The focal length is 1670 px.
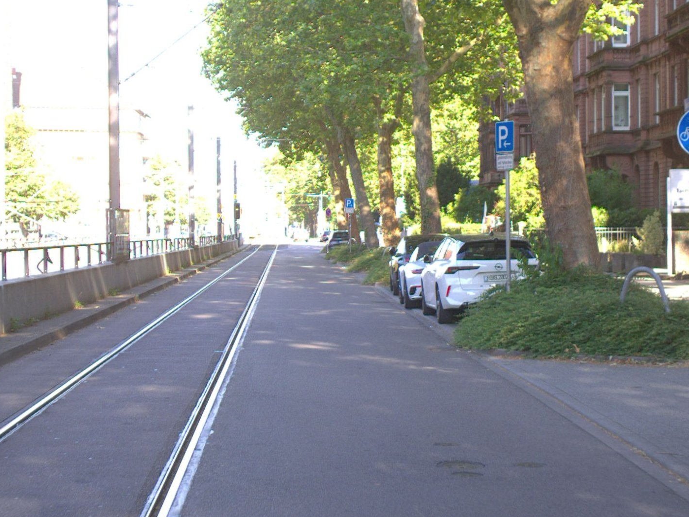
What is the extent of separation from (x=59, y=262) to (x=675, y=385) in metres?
13.6

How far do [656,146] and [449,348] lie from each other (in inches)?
2124

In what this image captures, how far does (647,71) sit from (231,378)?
200ft

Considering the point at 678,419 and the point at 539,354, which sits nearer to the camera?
the point at 678,419

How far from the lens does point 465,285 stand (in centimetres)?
2620

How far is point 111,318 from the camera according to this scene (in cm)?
2750

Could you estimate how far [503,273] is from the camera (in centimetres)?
2600

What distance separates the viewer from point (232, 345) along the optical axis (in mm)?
21113

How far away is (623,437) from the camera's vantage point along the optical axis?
12.3 m

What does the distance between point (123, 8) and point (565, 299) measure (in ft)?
65.5

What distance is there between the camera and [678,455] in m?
11.2

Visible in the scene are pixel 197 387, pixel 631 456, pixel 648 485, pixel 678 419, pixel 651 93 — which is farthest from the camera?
pixel 651 93

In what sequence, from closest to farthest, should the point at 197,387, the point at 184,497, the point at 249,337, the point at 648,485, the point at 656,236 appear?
1. the point at 184,497
2. the point at 648,485
3. the point at 197,387
4. the point at 249,337
5. the point at 656,236

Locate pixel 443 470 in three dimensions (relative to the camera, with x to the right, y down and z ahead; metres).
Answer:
(0.62, 1.31, 10.46)

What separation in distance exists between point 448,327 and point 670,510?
16.5 metres

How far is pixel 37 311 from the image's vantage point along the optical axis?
23.5 m

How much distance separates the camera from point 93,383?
16202 millimetres

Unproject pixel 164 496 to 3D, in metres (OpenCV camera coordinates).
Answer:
(-1.04, 1.36, 9.59)

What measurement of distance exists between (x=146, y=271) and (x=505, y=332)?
794 inches

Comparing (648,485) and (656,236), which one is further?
(656,236)

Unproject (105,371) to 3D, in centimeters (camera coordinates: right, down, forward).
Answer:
(-251, 118, 1748)

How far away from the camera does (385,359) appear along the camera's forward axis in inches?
756

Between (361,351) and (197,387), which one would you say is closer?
(197,387)
